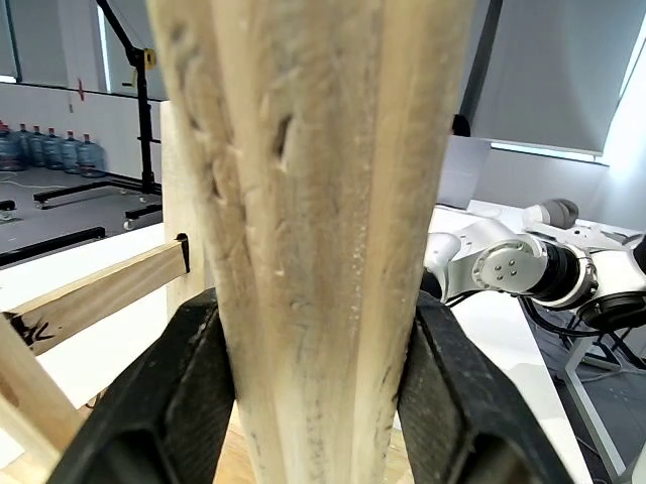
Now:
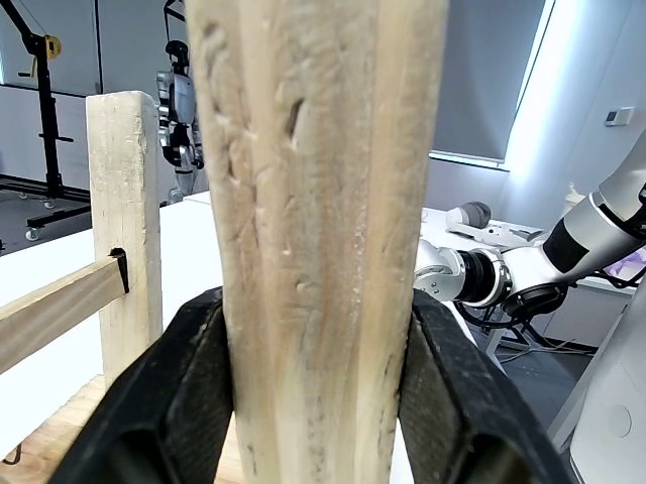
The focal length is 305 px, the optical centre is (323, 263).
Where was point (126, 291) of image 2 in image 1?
[187, 271]
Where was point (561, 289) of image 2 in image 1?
out of view
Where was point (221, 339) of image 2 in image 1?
on the gripper
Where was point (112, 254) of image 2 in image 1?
[177, 238]
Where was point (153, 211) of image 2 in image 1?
hidden
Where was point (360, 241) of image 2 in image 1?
moved
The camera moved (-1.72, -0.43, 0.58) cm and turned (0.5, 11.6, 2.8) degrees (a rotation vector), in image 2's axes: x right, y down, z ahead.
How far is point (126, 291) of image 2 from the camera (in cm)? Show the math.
In image 1: (187, 271)
Lens distortion: small
With the camera's turn undone = (187, 271) rotated by (-0.5, -11.6, -2.8) degrees = (105, 284)
Shift in x = 105 - 126 = -21 px
Pixels from centre = 105 - 323 = -218 px
Depth = (focal length * move right - pixels from centre * move ahead) / shift = (305 * (-1.72) - (-218) * 0.58) / (-21) = (-524.6 - (-126.44)) / (-21) = -398.16 / (-21) = 19.0 cm
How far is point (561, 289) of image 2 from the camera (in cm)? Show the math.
In image 1: out of view, so can't triangulate
Depth ~ 34.8 cm
